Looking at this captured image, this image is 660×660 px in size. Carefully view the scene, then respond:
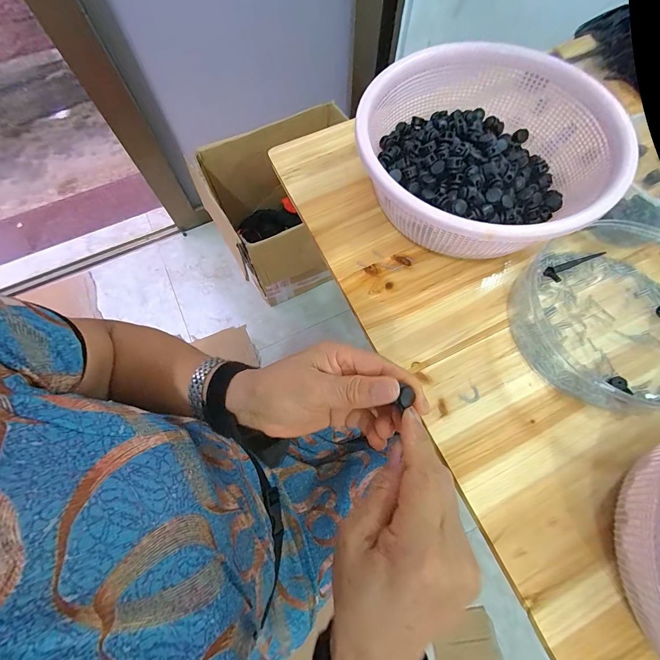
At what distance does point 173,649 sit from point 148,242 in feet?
4.816

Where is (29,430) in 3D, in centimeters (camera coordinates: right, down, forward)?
(-15.8, 5.3, 16.8)

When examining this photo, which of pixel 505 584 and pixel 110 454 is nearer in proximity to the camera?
pixel 110 454

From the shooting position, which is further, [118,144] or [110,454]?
[118,144]

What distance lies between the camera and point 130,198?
4.681ft

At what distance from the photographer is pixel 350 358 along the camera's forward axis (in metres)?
0.237

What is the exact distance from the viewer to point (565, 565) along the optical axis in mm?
283

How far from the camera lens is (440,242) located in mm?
354

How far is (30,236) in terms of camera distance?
134.2 cm

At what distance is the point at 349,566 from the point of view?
17.2 centimetres

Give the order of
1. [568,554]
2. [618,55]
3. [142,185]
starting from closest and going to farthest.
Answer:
[568,554] < [618,55] < [142,185]

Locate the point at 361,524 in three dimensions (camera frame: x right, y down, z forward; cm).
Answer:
(1.8, 11.1, 18.2)

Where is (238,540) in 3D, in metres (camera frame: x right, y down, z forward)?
(-0.085, 0.194, 0.295)

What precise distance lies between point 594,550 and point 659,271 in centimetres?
33.0

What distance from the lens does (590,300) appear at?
1.222 ft

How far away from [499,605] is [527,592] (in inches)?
36.16

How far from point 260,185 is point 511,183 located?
102.9cm

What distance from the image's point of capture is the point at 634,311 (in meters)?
0.370

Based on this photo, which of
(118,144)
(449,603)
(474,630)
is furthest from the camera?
(118,144)

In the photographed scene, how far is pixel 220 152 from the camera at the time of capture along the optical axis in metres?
1.055

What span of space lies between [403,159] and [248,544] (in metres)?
0.454

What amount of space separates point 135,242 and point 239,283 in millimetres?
491

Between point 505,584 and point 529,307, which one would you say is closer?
point 529,307
